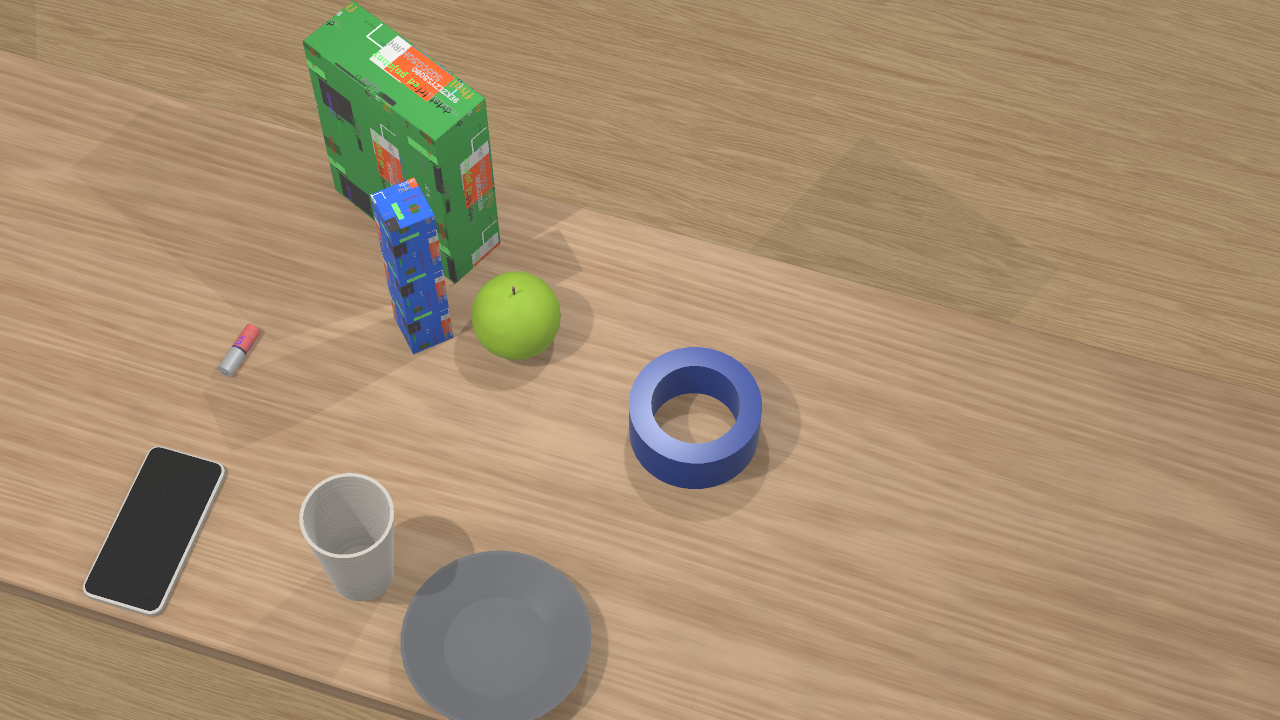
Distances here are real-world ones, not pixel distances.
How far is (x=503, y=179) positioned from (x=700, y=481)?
1366 millimetres

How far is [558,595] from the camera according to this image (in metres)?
1.673

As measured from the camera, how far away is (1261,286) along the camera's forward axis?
115.09 inches

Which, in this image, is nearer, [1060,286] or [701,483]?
[701,483]

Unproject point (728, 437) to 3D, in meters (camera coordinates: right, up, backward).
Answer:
(0.075, -0.066, -1.711)

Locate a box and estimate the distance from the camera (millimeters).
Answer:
(413,264), 1692 millimeters

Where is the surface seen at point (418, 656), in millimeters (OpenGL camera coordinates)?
(-180, -241, -1645)

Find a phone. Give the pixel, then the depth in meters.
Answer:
(154, 531), 1.710 meters

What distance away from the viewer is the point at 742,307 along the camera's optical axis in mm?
1833

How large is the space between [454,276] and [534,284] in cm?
10.3

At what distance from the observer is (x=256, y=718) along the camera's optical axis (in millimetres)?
2589

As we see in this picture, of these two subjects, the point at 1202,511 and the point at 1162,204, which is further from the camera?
the point at 1162,204

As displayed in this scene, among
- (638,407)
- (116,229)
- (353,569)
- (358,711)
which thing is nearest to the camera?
(353,569)

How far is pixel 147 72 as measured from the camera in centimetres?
311.8

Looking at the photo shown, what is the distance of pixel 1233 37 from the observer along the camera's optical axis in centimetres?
315.6

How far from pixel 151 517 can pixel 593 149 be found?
1.445 m

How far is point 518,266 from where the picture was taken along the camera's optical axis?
1.855 metres

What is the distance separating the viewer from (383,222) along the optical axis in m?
1.652

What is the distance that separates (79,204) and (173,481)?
12.56 inches
